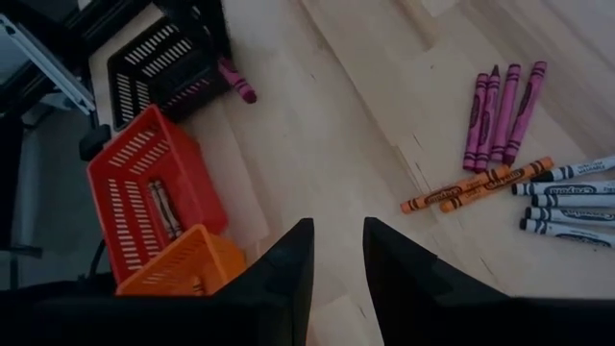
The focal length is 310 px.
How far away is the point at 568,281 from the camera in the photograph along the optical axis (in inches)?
8.24

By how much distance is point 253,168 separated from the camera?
329 mm

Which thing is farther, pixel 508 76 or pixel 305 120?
pixel 305 120

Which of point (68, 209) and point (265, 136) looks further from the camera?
point (68, 209)

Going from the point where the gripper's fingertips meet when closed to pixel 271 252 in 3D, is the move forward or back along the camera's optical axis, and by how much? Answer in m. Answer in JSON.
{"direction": "back", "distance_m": 0.031}

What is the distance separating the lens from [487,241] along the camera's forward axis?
0.233 metres

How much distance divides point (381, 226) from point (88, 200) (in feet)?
6.218

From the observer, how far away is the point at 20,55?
0.512 metres

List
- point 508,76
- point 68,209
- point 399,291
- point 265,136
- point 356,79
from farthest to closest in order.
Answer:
point 68,209 → point 265,136 → point 356,79 → point 508,76 → point 399,291

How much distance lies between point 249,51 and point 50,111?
2.224m

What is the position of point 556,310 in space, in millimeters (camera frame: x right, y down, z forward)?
(28, 15, 35)

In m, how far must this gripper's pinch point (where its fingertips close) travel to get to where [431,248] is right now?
0.167

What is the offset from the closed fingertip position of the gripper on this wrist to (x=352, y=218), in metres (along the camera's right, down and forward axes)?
(0.028, 0.020, 0.167)

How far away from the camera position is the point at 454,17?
28.3 cm

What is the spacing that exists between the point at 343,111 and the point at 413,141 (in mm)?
74

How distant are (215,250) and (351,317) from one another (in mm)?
124

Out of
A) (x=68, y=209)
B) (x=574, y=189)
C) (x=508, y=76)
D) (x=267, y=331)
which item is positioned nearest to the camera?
(x=267, y=331)

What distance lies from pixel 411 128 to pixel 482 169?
6.7 centimetres

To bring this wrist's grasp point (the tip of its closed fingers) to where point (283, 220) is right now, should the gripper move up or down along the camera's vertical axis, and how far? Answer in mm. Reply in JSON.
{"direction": "down", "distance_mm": 26}

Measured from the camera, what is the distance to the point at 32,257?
1665 mm

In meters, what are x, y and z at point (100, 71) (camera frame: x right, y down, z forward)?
(-0.322, -0.159, 0.479)

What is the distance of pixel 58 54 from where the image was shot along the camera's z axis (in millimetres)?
464

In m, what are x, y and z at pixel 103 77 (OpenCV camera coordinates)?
(-0.314, -0.148, 0.474)

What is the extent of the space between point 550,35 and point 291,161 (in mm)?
242

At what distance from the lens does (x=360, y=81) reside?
0.305 m

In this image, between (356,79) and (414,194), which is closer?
(414,194)

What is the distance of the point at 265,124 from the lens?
0.336 m
